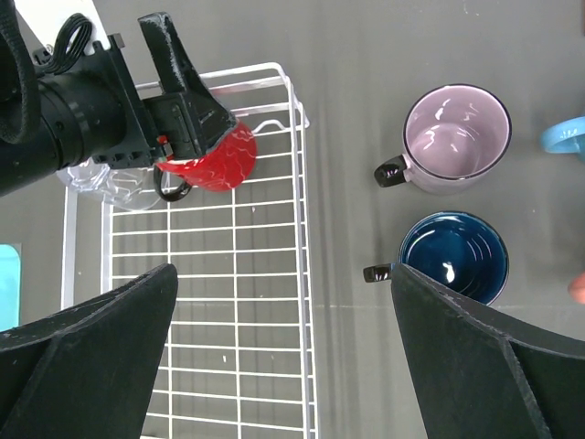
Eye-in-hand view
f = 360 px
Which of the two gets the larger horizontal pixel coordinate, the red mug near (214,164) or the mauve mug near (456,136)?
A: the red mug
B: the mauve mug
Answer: B: the mauve mug
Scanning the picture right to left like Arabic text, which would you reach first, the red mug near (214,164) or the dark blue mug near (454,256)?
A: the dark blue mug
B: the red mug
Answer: A: the dark blue mug
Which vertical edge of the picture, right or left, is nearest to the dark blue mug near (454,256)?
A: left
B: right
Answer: B: right
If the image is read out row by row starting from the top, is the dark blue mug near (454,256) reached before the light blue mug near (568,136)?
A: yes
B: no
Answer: B: no
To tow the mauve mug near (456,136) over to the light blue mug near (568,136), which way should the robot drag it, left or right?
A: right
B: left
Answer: A: right
